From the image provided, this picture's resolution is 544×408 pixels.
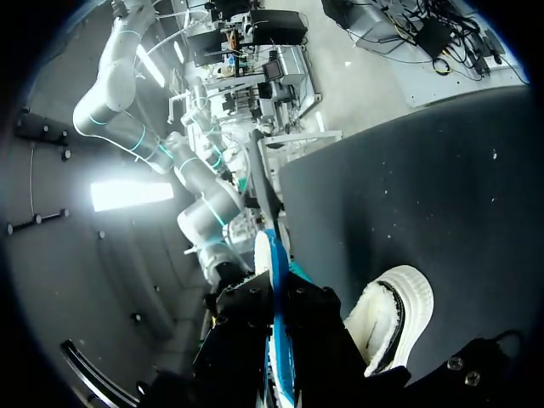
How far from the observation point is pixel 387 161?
15.5cm

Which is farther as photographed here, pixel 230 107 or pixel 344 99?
pixel 230 107

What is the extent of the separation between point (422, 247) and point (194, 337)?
12.900ft

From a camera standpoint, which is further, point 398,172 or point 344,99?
point 344,99

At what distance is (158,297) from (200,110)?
10.985 feet

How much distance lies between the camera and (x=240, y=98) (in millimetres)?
3078

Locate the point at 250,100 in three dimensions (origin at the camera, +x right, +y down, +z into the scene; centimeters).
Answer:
(-54.4, -221.3, 316.6)

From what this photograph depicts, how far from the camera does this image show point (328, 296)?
3.24 inches

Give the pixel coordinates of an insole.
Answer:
(376, 325)

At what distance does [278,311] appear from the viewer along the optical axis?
3.44 inches

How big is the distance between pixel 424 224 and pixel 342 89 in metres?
1.413

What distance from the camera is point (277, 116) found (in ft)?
9.239

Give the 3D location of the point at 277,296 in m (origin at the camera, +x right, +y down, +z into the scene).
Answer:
(0.000, 0.048, 0.091)

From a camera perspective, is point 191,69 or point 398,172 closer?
point 398,172

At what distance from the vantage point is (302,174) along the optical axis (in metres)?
0.434

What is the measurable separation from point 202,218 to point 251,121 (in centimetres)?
399.7

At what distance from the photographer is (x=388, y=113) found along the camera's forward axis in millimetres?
783

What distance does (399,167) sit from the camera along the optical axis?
14.1 centimetres
